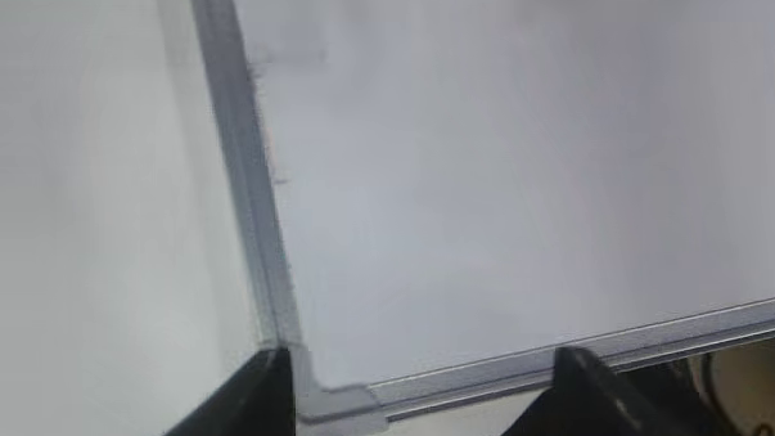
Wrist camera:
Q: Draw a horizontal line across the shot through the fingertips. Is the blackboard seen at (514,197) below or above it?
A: Above
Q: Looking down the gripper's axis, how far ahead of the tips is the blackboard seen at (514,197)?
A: 173 millimeters
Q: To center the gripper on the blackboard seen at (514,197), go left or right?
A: Right
